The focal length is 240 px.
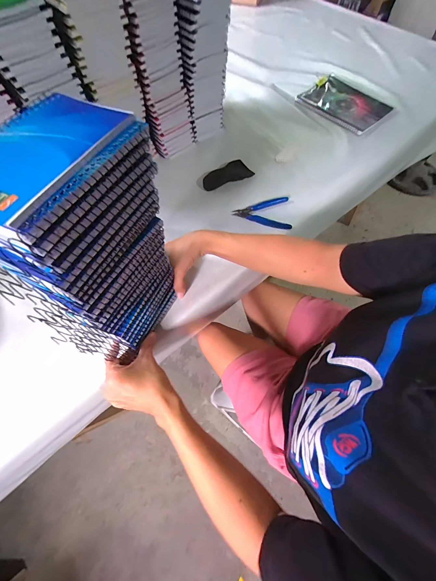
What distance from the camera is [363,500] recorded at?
0.176 m

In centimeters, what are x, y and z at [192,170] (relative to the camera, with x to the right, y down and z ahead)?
(-6.4, -30.5, 61.6)

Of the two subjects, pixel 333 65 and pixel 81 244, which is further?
pixel 333 65

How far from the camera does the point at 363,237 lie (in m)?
1.490

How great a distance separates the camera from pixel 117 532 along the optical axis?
2.847 feet

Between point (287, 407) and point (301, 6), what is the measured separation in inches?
52.58

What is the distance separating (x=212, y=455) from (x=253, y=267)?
0.264 m

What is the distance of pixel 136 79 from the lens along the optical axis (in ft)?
1.397

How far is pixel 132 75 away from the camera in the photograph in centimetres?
41.7

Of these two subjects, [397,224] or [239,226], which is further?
[397,224]

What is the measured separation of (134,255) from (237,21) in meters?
1.049

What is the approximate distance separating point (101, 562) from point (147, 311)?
1.024 m

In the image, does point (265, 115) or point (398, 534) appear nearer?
point (398, 534)

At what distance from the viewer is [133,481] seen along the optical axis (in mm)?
1029

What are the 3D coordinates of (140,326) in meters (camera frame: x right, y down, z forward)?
(-0.113, 0.052, 0.356)

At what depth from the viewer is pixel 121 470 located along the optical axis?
1040 mm

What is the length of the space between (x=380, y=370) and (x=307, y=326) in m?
0.343

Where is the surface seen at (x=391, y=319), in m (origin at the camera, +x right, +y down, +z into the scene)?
(0.170, 0.028, 0.237)

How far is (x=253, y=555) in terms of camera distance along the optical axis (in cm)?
24.7

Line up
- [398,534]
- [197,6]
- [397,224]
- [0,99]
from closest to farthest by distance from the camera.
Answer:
1. [398,534]
2. [0,99]
3. [197,6]
4. [397,224]

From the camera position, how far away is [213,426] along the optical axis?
98.3 centimetres

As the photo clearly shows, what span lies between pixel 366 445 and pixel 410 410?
0.155 feet

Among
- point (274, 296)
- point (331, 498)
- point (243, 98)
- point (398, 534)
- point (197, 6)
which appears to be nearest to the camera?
point (398, 534)
